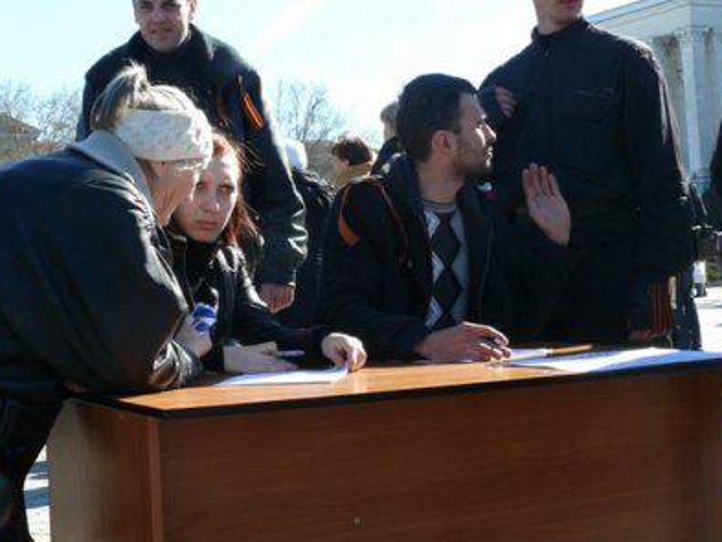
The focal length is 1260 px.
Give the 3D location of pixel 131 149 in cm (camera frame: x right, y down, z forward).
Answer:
(-47, -25, 261)

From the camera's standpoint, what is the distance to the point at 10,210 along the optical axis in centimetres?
235

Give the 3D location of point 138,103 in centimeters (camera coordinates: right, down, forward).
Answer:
(-46, -35, 263)

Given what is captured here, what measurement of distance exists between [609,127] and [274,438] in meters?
1.87

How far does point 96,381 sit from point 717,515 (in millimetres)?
1527

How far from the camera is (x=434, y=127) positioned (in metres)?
3.54

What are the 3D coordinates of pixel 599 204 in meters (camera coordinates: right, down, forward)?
(0.73, -0.20, 3.90)

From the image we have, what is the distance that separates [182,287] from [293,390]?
68 centimetres

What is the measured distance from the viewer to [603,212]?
3.91 metres

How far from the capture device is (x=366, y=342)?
3295 mm

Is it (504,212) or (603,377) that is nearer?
(603,377)

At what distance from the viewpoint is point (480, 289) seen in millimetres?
3561

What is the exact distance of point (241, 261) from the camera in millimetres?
3427

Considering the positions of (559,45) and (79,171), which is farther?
(559,45)

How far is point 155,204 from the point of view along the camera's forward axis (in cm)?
268

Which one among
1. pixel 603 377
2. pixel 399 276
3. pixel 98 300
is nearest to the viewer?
pixel 98 300

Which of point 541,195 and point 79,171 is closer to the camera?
point 79,171

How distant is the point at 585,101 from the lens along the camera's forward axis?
12.8 feet

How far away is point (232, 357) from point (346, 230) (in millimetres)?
607

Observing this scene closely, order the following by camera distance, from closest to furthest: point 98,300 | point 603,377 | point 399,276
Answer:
point 98,300, point 603,377, point 399,276

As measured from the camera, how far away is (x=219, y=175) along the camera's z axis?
3.10 meters

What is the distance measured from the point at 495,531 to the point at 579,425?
31 cm

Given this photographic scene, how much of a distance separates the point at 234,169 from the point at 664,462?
4.10 ft
